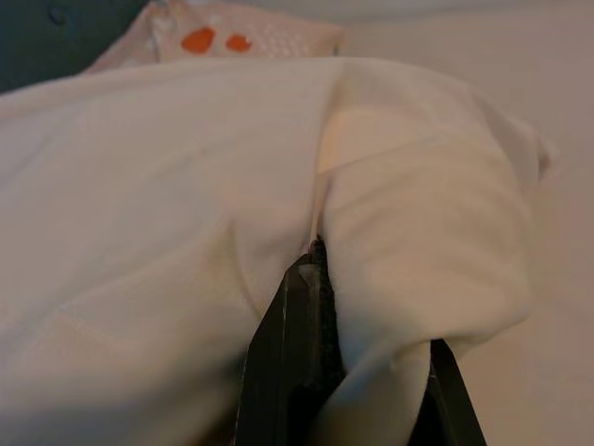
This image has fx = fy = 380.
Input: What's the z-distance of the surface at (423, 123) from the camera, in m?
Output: It's 0.136 m away.
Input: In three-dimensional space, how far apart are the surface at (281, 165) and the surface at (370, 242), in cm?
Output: It comes to 4.6 cm.
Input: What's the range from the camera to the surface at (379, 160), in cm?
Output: About 11.0 cm.
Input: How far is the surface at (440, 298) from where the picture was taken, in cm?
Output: Looks like 6.9 cm.
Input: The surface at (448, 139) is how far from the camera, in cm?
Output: 12.7 cm.
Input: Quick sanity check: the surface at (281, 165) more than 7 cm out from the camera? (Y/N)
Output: Y
